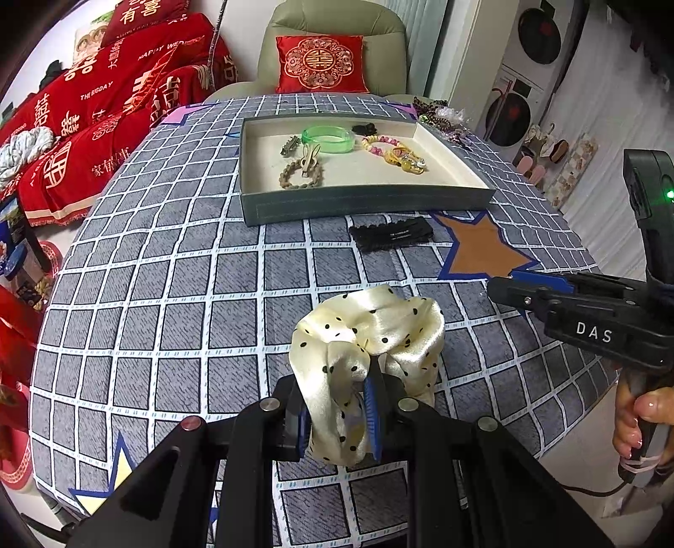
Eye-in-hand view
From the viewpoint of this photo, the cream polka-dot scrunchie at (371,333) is 10 cm away.
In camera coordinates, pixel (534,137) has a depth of 146 cm.
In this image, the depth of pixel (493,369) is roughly 17 cm.
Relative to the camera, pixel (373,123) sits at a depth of 36 cm.
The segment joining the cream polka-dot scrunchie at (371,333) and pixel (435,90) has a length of 160 cm.
